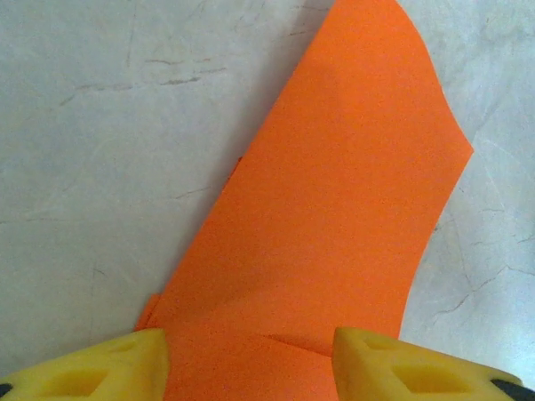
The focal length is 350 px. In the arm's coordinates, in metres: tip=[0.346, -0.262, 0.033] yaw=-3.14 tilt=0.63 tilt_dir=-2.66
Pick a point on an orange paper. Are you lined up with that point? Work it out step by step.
Orange paper: pixel (308, 244)
Where the gripper would land if lowered vertically: (227, 328)
Gap right in the image ≈ 0.030 m
Gap up in the image ≈ 0.021 m
Image right, in the arm's axes = (cos(yaw), sin(yaw)) = (cos(-3.14), sin(-3.14)) = (-1.000, -0.002)
Image up, in the arm's axes = (-sin(yaw), cos(yaw)) = (0.002, -1.000)
Move = gap right × image right + gap up × image up = 0.030 × (-1.000, -0.002) + 0.021 × (0.002, -1.000) = (-0.030, -0.021) m
New position = tip + move = (0.346, -0.262) + (-0.030, -0.021) = (0.316, -0.283) m
Length of the move = √((-0.030)² + (-0.021)²) = 0.037 m
Lined up (within 0.02 m)? 0.037 ≥ 0.02, so no
